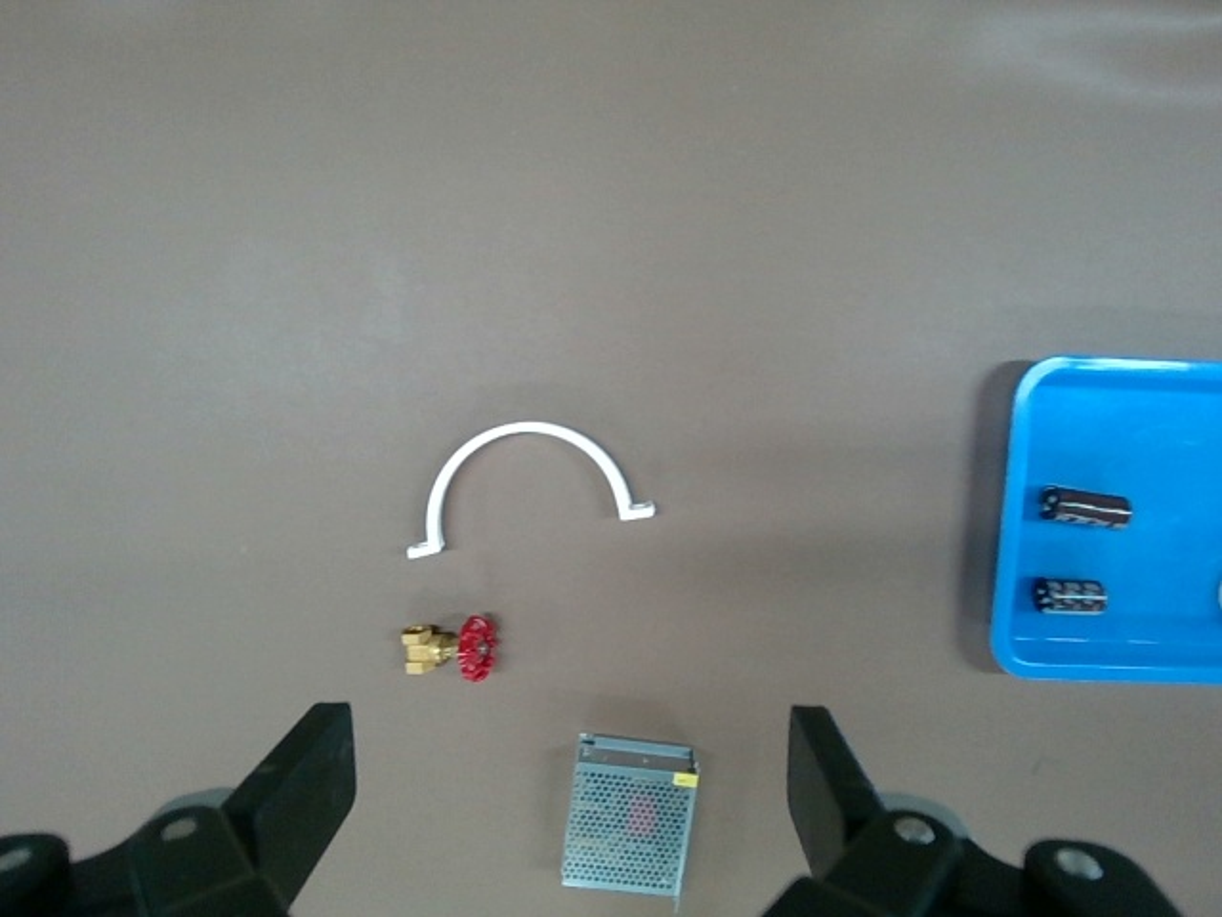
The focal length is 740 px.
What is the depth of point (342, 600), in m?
0.616
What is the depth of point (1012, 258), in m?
0.599
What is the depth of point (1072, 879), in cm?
9.2
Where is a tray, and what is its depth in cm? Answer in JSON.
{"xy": [1127, 428], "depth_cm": 61.4}
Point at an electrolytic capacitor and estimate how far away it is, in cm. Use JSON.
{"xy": [1062, 505], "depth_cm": 59.2}
